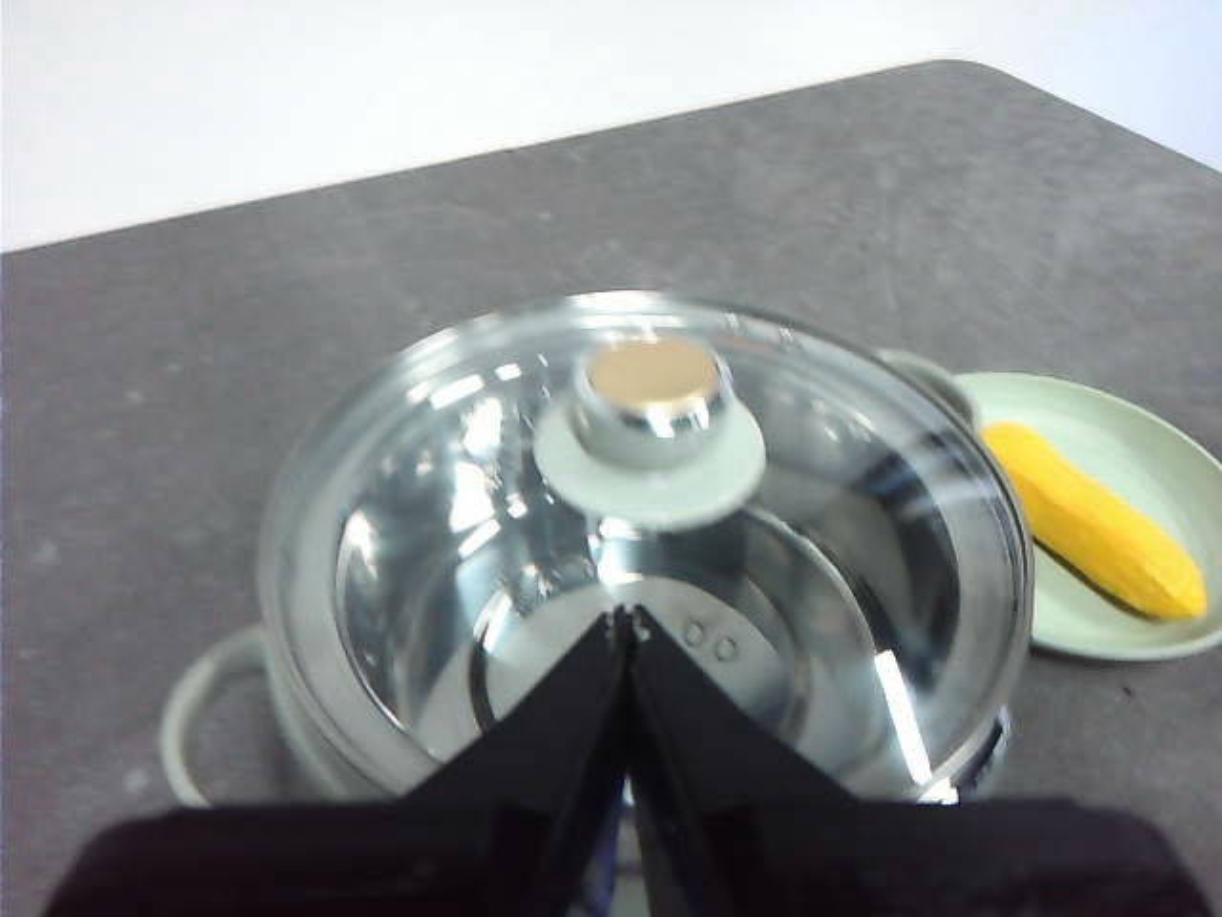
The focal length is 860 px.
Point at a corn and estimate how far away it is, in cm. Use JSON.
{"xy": [1093, 522], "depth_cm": 42.0}
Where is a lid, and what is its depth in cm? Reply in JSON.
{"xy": [650, 480], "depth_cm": 24.7}
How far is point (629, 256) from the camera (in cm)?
66.5
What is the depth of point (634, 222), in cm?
70.3
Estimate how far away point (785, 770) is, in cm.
8.3
